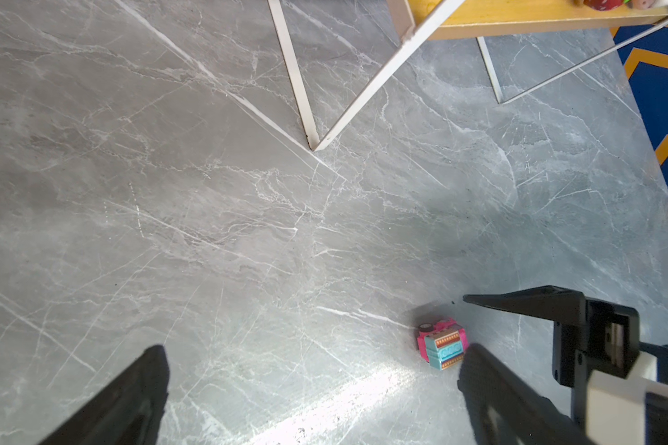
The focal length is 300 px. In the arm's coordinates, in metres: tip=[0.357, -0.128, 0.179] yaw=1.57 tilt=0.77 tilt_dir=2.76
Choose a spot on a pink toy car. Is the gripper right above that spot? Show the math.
Pink toy car: at (443, 345)
Where the gripper would land: (243, 305)
Error right in the image ≈ 0.171 m
Error up in the image ≈ -0.036 m
Image right, in the arm's axes = (cos(yaw), sin(yaw)) = (cos(1.57), sin(1.57)) = (0.001, 1.000)
Image up, in the arm's axes = (-sin(yaw), cos(yaw)) = (-1.000, 0.001)
Move = error right × image right + error up × image up = 0.171 × (0.001, 1.000) + (-0.036) × (-1.000, 0.001) = (0.036, 0.171) m
New position = tip + move = (0.357, -0.128) + (0.036, 0.171) = (0.393, 0.043) m
Length of the move = √(0.036² + 0.171²) = 0.175 m
Lined up (within 0.02 m)? 0.175 ≥ 0.02, so no
